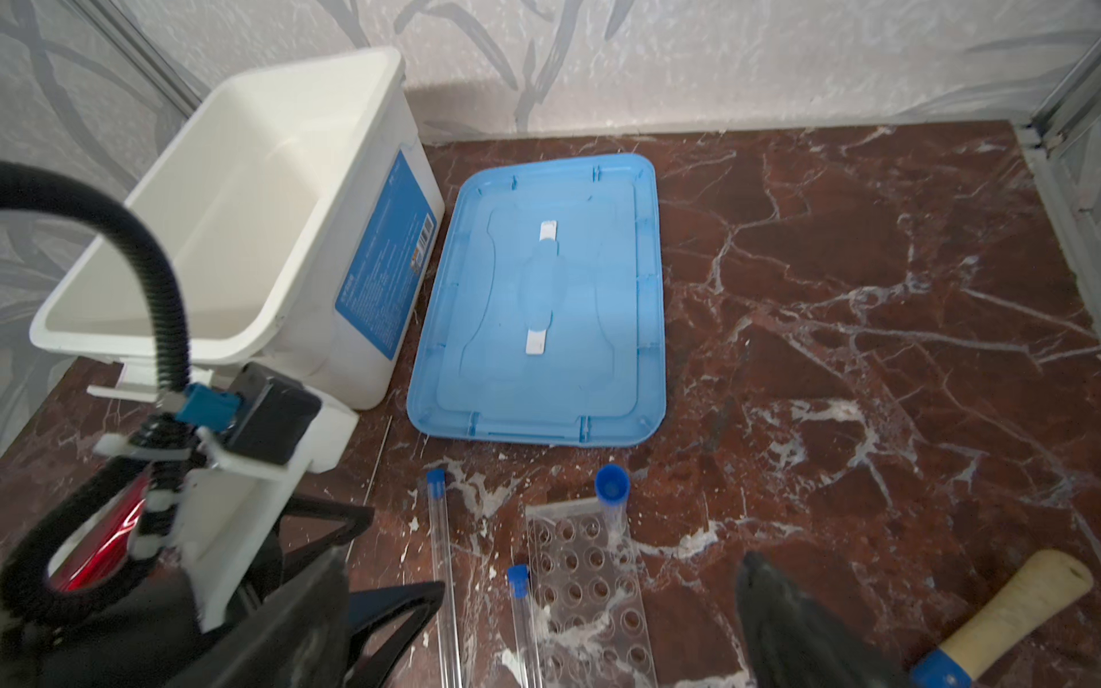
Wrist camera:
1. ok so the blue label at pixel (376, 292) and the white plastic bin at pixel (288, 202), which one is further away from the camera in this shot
the white plastic bin
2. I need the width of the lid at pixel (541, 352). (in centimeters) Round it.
around 25 cm
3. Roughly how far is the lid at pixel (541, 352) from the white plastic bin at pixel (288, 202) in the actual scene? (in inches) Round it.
around 15 in
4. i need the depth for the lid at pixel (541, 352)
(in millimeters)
around 388 mm
